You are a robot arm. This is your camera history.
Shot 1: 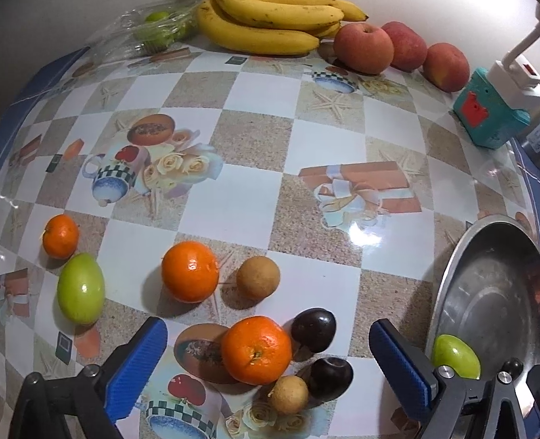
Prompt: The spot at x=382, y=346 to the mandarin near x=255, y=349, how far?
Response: That's roughly 0.062 m.

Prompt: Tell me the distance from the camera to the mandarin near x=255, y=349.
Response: It's roughly 0.111 m from the lens.

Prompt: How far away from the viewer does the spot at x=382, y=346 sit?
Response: Its depth is about 0.088 m.

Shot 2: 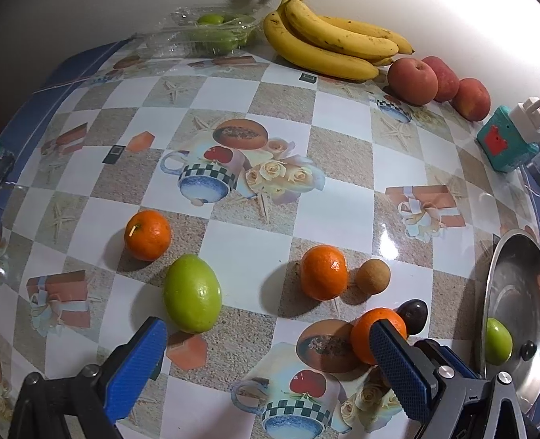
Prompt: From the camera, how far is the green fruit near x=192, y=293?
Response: The depth is 0.132 m.

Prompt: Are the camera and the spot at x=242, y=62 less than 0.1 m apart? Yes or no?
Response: No.

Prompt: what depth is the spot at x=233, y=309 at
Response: Around 0.163 m.

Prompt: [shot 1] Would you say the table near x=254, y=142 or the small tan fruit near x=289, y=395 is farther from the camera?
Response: The table is further away.

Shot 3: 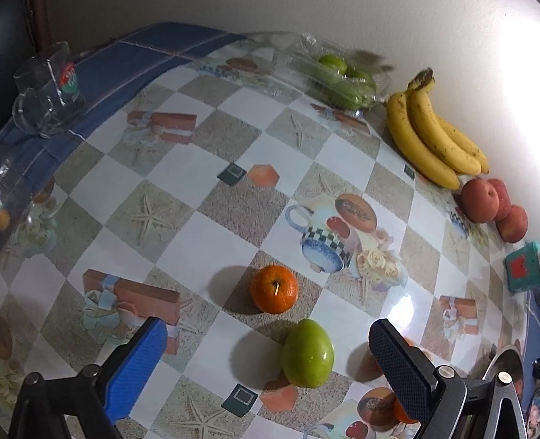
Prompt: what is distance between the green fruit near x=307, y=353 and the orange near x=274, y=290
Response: It's about 0.051 m.

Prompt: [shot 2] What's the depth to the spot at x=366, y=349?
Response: 0.131 m from the camera.

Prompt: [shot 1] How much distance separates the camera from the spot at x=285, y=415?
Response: It's 0.121 m away.

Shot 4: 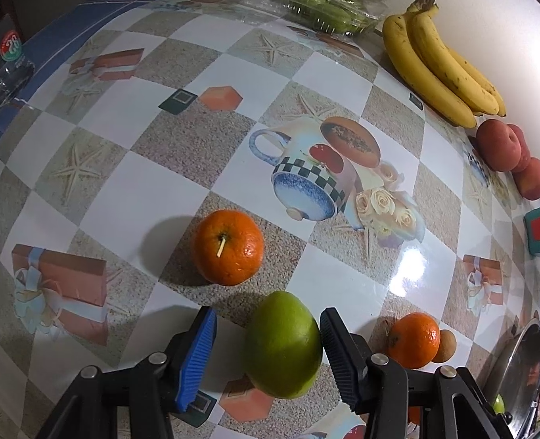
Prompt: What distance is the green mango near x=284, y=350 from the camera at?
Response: 0.091 m or so.

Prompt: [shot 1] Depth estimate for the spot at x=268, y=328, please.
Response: The spot at x=268, y=328 sits about 0.119 m away.

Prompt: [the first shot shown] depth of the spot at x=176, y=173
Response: I'd estimate 0.185 m.

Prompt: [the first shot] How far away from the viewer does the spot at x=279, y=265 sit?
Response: About 0.160 m from the camera.

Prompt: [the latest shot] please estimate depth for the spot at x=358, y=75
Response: About 0.207 m from the camera.

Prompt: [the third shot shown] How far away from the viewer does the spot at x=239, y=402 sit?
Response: It's roughly 0.147 m from the lens.

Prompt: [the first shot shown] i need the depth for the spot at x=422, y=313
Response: Around 0.148 m.

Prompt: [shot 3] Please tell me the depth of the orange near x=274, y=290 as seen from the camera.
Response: The orange near x=274, y=290 sits about 0.167 m away.

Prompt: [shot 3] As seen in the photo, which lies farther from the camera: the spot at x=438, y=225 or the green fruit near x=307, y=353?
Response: The more distant is the spot at x=438, y=225.

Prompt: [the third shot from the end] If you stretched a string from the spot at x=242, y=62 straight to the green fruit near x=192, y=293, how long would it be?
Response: Roughly 0.301 m in a straight line.

